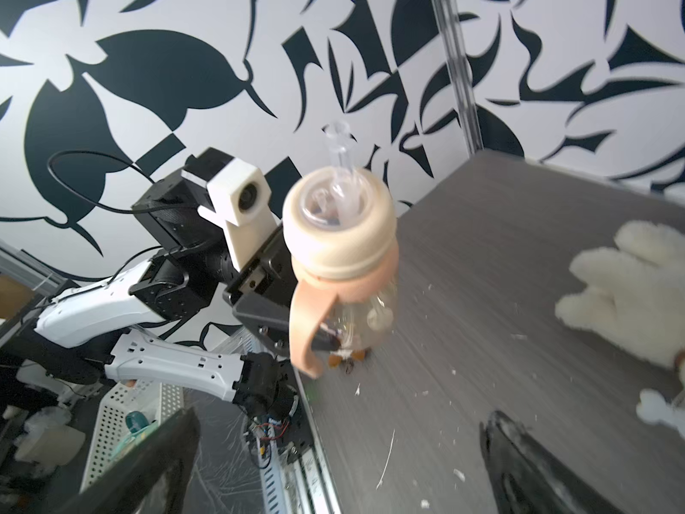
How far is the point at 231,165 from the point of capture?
18.9 centimetres

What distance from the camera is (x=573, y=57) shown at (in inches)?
19.89

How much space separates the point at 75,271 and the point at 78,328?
32.1cm

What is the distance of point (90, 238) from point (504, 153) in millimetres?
973

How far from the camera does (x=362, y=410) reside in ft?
1.67

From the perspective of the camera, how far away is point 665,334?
0.30 metres

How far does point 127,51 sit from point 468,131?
79.4cm

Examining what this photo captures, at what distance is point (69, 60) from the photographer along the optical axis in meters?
0.48

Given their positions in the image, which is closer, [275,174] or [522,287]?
[522,287]

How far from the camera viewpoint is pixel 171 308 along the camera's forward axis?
13.57 inches

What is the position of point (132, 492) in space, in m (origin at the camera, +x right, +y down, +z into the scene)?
(-0.047, 0.050, 0.065)

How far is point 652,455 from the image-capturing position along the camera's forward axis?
30.9cm

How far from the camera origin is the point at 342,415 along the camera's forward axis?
1.718 ft

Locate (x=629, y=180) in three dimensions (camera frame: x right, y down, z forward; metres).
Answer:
(0.551, -0.137, 0.541)

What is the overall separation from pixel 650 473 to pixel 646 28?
54.0 cm

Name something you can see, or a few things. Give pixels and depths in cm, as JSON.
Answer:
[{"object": "cream nipple collar", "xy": [339, 240], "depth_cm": 12.3}, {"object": "small white bone", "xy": [673, 418], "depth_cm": 31.6}, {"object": "cream plush dog", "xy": [663, 303], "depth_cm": 30.0}]

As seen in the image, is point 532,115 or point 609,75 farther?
point 532,115

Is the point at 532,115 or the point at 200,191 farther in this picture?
the point at 532,115
